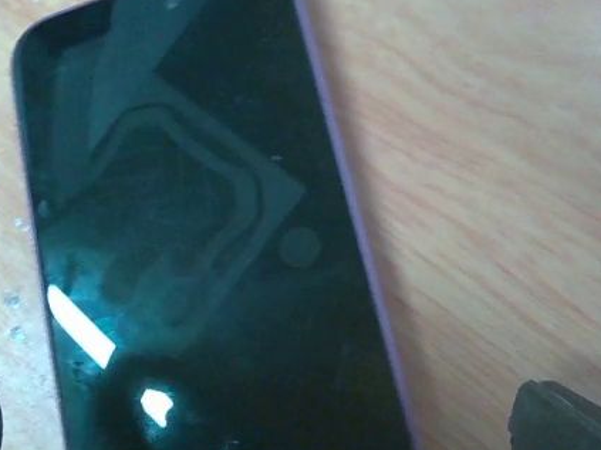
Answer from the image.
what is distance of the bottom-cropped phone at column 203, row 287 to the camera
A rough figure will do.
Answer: Approximately 12 centimeters.
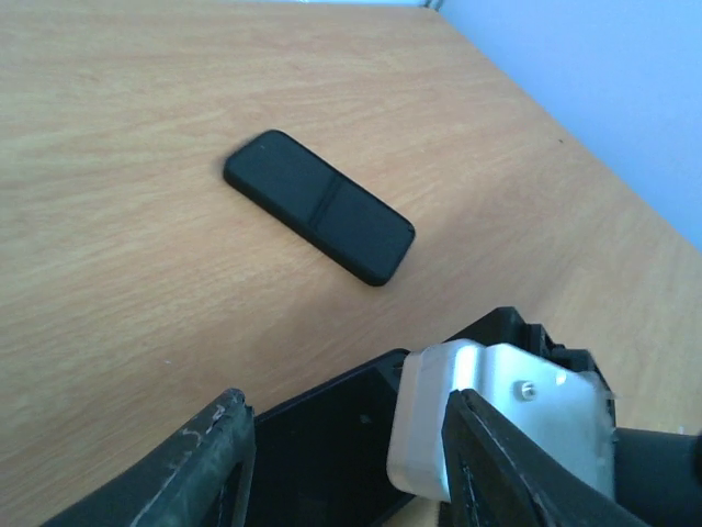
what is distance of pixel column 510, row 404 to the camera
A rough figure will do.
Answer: Approximately 12 centimeters.
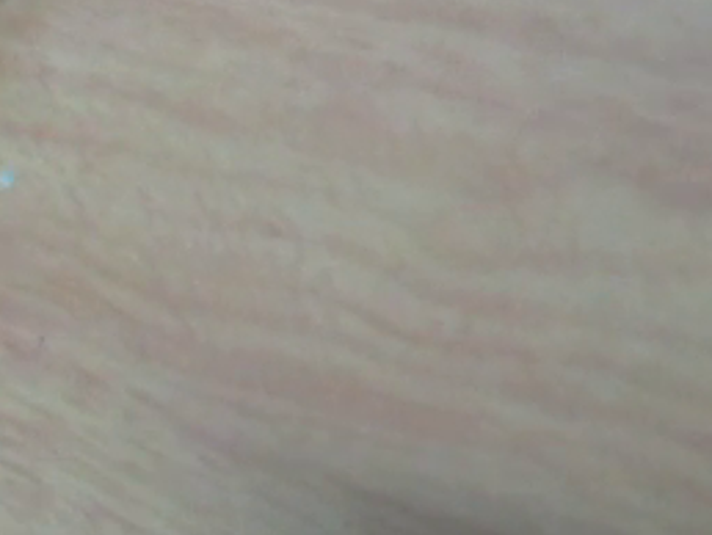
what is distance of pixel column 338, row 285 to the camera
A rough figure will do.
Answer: Approximately 16 centimeters.
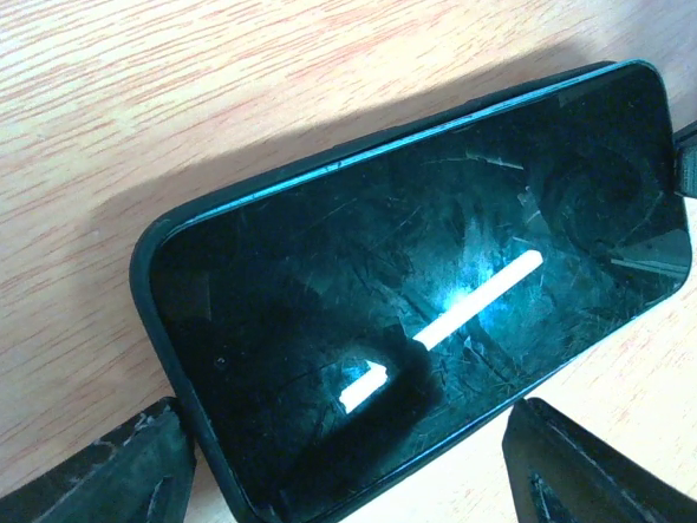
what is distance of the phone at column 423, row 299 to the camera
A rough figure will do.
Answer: Approximately 11 centimeters.
